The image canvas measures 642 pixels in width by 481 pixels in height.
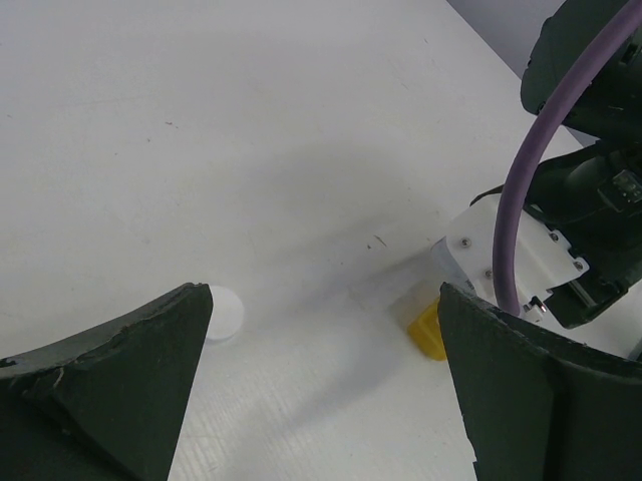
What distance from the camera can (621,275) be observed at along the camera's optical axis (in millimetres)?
223

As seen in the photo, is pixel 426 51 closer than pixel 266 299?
No

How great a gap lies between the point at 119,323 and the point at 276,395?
0.184 meters

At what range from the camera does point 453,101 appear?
0.548m

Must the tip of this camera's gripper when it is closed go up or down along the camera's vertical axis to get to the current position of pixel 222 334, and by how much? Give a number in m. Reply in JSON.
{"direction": "down", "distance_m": 0.044}

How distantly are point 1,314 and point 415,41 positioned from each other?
610 mm

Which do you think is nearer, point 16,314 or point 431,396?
point 16,314

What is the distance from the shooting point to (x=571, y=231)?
0.225m

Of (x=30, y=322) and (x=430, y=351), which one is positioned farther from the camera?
(x=430, y=351)

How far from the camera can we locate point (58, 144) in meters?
0.297

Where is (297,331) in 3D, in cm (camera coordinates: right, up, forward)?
(-1.8, -6.5, 29.3)

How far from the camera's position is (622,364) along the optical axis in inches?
2.95

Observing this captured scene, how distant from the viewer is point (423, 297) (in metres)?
0.354

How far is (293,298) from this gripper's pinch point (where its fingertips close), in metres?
0.159

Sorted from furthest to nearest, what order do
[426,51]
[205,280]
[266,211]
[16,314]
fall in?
[426,51] → [266,211] → [205,280] → [16,314]

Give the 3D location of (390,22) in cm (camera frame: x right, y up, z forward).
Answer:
(10.7, 34.2, 60.1)

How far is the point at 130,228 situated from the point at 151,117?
4.56 inches

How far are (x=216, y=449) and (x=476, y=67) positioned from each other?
65.1 centimetres

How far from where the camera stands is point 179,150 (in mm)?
335

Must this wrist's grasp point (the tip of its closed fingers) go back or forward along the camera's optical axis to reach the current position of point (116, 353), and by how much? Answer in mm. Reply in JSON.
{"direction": "back", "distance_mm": 63}

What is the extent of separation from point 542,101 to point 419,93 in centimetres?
39.1

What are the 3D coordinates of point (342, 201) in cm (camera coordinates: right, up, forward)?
(2.0, 4.1, 37.5)

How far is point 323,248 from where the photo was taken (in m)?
0.340

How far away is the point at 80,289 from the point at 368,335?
0.207 meters

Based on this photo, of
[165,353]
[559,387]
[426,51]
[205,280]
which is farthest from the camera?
[426,51]

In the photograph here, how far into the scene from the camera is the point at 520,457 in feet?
0.279

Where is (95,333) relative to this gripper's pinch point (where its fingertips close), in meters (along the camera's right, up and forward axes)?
(-0.054, -0.003, -0.056)
